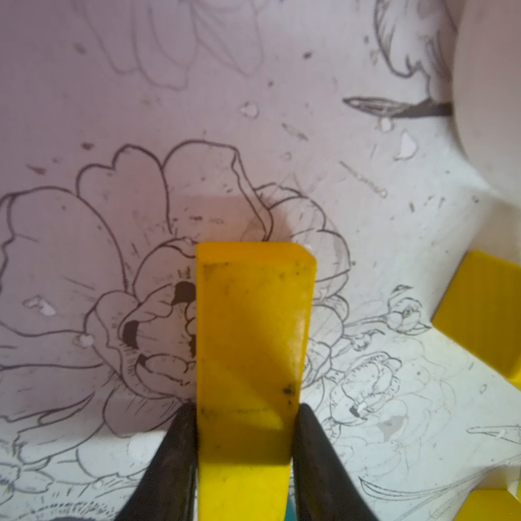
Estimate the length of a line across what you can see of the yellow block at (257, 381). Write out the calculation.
Actual size: about 2.8 cm
Endpoints: (197, 381), (300, 382)
Apparent size = sqrt((300 - 197)^2 + (382 - 381)^2) = 103 px
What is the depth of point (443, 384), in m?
0.121
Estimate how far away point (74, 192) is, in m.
0.070
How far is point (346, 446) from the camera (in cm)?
12.0
